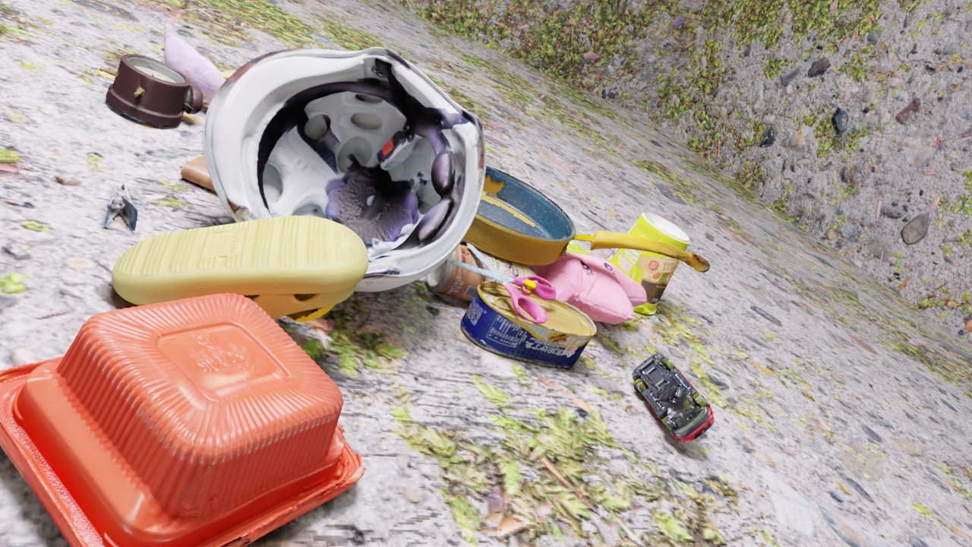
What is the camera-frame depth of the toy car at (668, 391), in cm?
75.5
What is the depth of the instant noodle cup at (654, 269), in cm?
102.9
